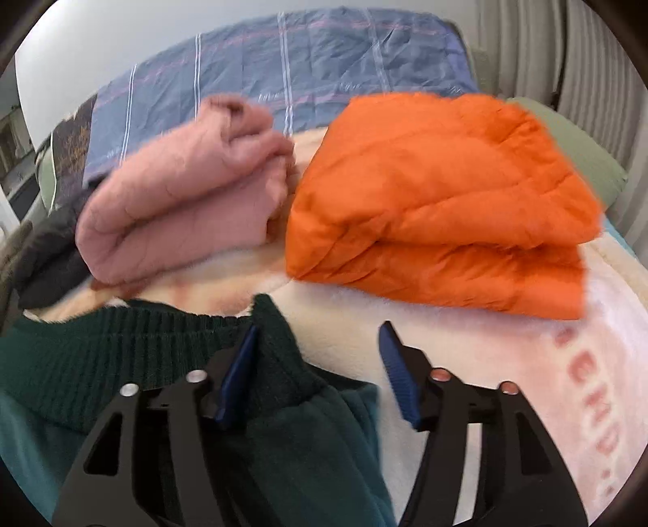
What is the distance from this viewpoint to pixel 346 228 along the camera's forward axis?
4.70 inches

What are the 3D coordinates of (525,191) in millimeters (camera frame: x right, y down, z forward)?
(103, -37, 90)

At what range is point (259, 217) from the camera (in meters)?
0.171

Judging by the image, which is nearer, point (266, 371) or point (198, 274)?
point (266, 371)

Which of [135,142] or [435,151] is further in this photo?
[135,142]

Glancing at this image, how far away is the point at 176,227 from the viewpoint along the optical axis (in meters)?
0.171

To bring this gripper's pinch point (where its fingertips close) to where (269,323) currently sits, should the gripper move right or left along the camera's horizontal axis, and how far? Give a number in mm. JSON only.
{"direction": "left", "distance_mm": 26}

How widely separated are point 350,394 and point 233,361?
0.050m

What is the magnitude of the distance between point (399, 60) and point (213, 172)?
0.815 metres

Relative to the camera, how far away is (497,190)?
0.312 ft

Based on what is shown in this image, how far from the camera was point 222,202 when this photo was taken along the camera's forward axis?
0.171m

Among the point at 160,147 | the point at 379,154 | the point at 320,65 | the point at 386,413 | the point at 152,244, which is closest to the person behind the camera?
the point at 386,413

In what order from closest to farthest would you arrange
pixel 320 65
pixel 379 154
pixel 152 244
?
pixel 379 154
pixel 152 244
pixel 320 65

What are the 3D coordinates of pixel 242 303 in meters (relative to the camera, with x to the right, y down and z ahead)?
(-0.050, 0.025, 0.152)

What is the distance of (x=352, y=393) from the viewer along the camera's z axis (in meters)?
0.095

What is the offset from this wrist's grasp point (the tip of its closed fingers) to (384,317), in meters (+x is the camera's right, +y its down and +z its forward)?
(0.033, -0.008, 0.001)

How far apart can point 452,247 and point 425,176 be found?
0.037 metres

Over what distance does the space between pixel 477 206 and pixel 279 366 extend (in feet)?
0.375

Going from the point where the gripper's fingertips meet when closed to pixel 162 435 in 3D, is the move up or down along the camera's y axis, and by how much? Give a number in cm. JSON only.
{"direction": "down", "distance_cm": 2.0}

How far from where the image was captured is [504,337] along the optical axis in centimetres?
10.8

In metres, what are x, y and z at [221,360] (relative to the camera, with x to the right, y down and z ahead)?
(-0.038, 0.037, 0.085)

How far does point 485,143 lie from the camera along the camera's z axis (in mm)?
108

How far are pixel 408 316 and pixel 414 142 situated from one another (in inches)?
3.77

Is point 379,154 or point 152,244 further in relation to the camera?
point 152,244

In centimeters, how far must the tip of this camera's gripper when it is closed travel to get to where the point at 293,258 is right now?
4.4

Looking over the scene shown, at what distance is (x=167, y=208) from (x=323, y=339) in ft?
0.519

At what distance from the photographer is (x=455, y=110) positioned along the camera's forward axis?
0.146 meters
